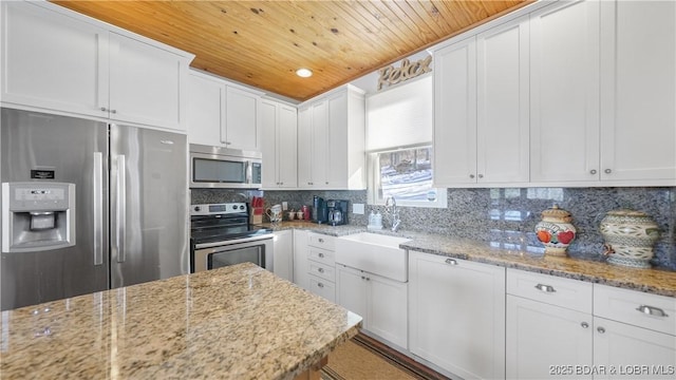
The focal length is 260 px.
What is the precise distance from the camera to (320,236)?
267cm

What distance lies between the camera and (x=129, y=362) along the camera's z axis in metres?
0.61

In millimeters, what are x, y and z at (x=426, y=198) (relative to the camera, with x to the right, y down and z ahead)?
(852, 87, 2484)

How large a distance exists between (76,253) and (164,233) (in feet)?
1.55

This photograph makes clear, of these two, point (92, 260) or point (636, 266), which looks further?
point (92, 260)

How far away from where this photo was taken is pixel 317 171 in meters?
3.16

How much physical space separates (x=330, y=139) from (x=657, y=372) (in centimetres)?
275

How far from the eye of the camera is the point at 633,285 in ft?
3.78

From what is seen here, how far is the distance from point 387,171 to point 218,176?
1.76 meters

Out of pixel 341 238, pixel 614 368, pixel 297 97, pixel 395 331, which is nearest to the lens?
pixel 614 368

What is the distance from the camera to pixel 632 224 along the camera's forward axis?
1.38 meters

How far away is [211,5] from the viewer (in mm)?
1899

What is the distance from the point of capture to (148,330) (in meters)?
0.75

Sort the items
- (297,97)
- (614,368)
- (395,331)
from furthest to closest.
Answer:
(297,97)
(395,331)
(614,368)

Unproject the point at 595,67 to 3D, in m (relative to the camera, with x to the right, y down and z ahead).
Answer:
(1.44, -0.69, 1.44)

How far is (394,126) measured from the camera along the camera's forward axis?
2.64m

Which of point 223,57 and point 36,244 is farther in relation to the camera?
point 223,57

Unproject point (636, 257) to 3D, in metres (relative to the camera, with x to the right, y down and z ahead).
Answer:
(1.59, 0.36, 1.37)

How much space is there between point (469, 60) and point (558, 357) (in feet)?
6.35

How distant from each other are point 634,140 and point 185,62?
306 cm

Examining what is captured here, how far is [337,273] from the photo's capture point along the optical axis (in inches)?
97.6

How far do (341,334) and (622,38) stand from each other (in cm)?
203

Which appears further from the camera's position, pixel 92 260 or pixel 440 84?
pixel 440 84
